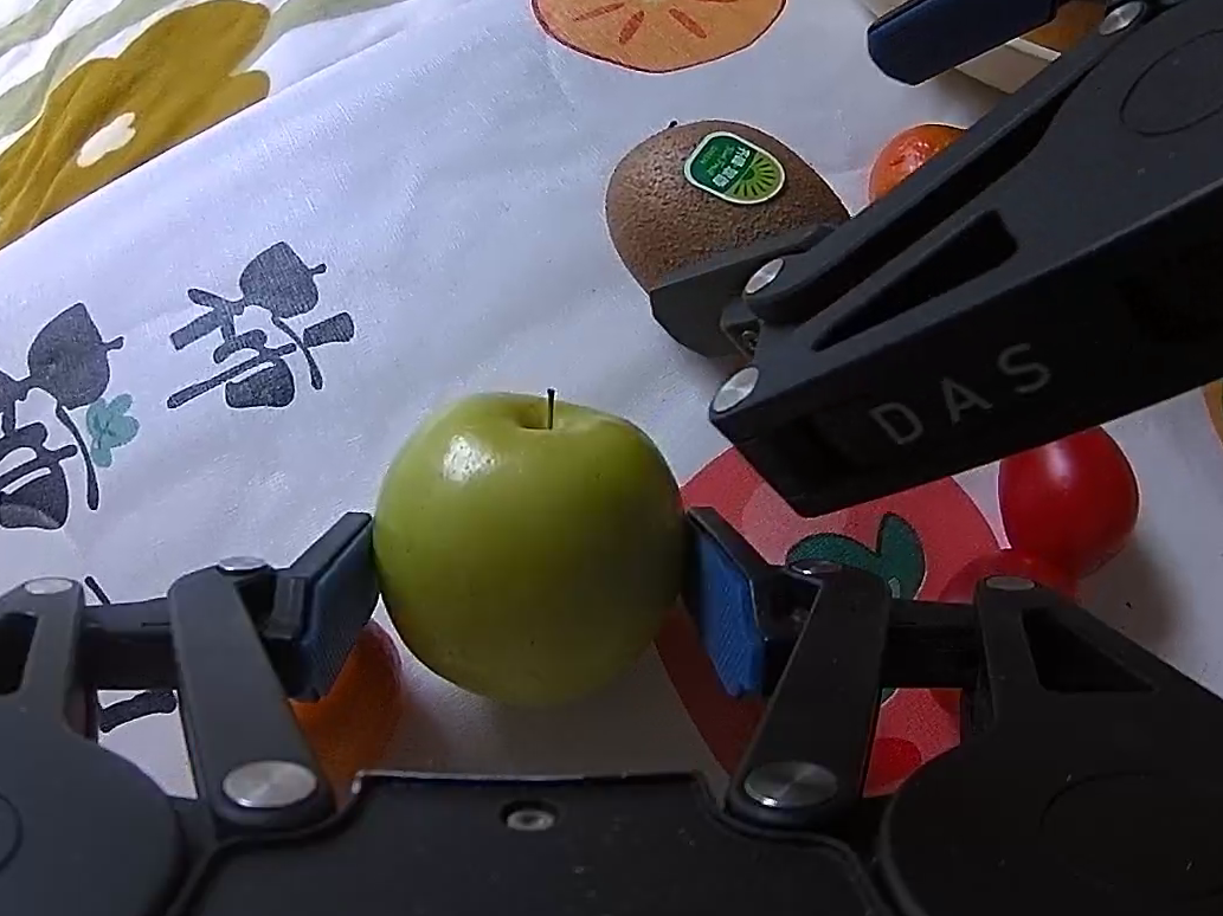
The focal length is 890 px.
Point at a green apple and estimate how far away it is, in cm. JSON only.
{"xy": [529, 522], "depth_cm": 12.2}
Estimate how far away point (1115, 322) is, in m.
0.067
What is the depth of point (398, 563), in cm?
12.9
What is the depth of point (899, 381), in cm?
8.3
